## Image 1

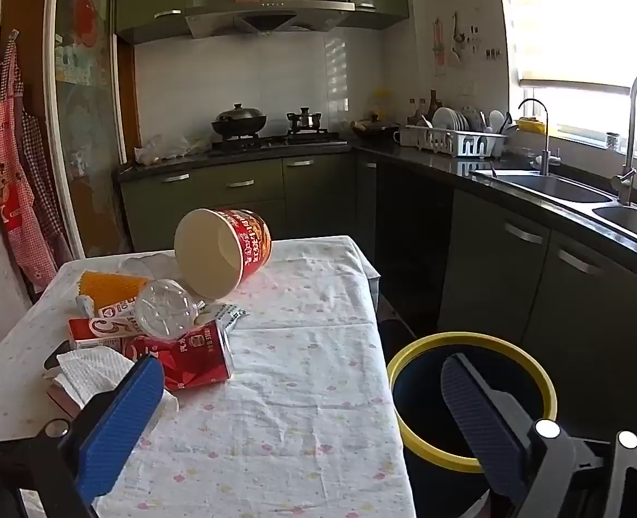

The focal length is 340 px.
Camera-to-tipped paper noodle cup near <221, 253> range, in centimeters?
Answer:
About 46.2 cm.
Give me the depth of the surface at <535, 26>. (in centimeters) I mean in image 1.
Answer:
It's roughly 97.0 cm from the lens.
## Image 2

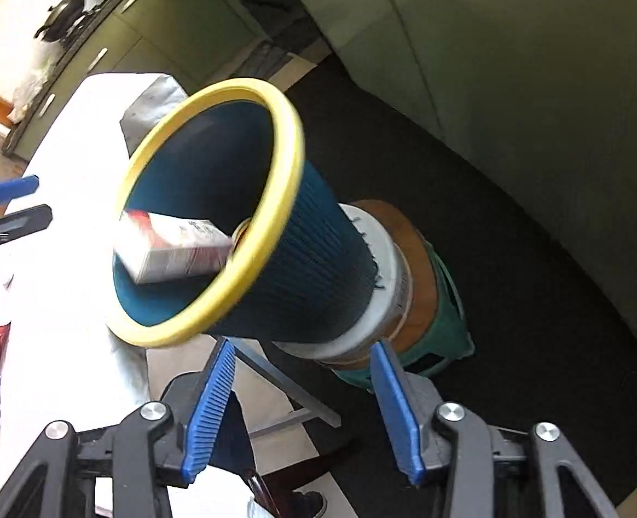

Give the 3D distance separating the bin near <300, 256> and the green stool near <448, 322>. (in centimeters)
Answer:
About 37.2 cm apart.
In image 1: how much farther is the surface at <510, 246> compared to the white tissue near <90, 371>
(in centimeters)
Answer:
That's about 52.3 cm.
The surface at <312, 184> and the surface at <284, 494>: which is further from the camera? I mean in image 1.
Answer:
The surface at <312, 184>.
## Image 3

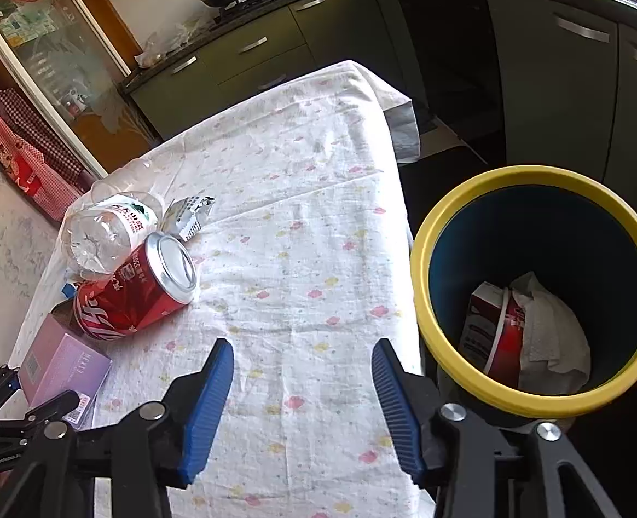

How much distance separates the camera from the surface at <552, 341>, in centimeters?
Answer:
Around 27.9 cm.
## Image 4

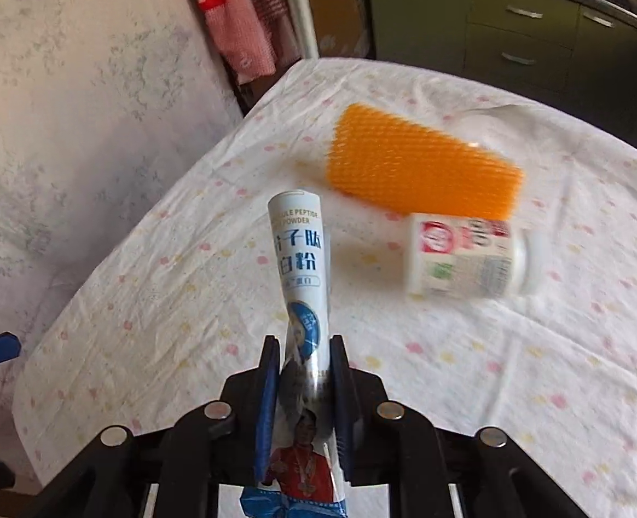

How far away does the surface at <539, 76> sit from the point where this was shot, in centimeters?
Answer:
It's roughly 100.9 cm from the lens.
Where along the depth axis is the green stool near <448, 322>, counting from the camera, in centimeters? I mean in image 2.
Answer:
52.1 cm from the camera.
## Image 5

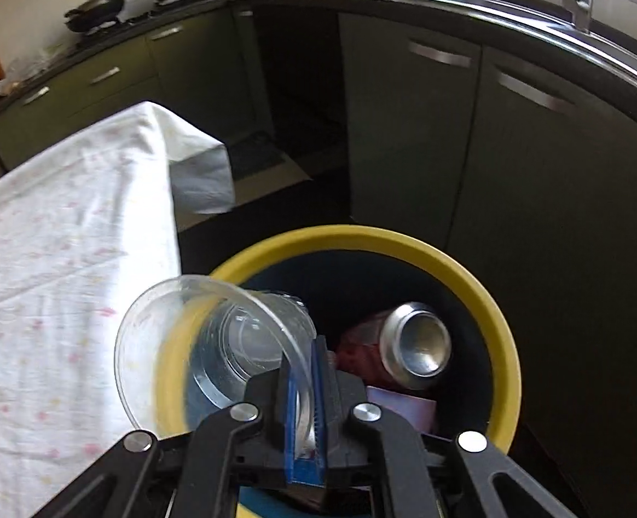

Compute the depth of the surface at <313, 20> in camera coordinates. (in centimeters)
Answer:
It's about 70.4 cm away.
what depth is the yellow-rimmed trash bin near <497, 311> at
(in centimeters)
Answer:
I'd estimate 20.0 cm.
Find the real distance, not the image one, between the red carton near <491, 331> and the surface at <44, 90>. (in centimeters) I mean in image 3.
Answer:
That's roughly 144.4 cm.
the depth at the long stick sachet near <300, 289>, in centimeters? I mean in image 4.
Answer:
That's 10.6 cm.
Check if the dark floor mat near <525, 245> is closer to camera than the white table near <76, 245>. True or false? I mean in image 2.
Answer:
False
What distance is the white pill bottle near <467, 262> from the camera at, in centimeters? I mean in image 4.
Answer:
The camera is 16.0 cm from the white pill bottle near <467, 262>.
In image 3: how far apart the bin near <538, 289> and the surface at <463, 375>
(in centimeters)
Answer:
Straight line: 20.7 cm.
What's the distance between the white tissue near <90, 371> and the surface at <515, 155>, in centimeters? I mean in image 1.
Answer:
Roughly 153.2 cm in a straight line.
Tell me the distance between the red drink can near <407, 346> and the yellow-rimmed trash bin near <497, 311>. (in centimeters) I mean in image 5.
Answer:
About 6.7 cm apart.
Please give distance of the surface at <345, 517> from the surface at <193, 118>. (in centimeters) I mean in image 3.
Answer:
Around 172.2 cm.
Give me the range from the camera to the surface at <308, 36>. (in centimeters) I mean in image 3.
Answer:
Somewhere near 129.9 cm.
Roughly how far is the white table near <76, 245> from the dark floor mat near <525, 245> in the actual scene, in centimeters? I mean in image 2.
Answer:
About 83.4 cm.
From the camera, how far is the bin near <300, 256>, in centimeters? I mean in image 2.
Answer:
Around 24.6 cm.
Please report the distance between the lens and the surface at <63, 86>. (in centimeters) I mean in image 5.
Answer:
Around 98.9 cm.
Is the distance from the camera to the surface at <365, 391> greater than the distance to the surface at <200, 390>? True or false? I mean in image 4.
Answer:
False
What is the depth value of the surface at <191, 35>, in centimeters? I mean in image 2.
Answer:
Roughly 127.6 cm from the viewpoint.
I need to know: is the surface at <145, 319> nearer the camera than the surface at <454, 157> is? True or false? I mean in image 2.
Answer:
True
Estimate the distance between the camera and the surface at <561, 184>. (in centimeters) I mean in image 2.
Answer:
44.5 cm or so.
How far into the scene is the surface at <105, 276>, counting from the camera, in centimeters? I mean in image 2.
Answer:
It's about 26.9 cm away.
